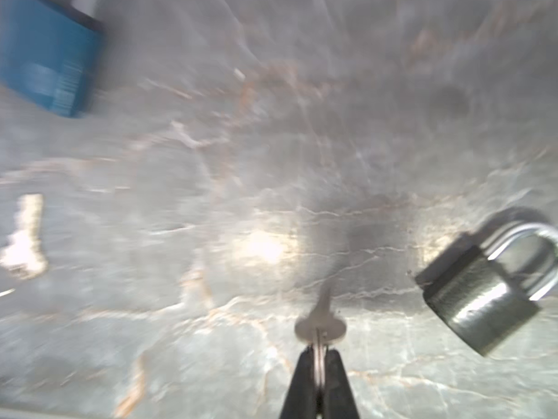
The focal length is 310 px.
The bench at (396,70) appears at a camera distance of 11.3 centimeters.
For the silver padlock versus the key, the deeper object is the key.
